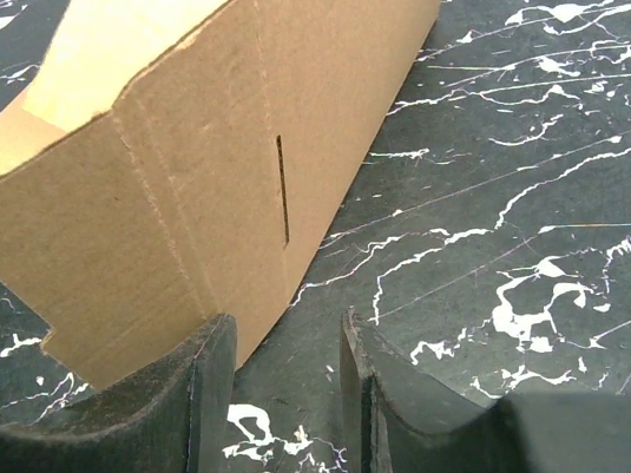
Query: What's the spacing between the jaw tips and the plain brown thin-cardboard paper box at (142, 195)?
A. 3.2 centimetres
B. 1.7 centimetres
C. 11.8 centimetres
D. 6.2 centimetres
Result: D
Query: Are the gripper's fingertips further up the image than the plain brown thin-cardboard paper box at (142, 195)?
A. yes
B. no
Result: B
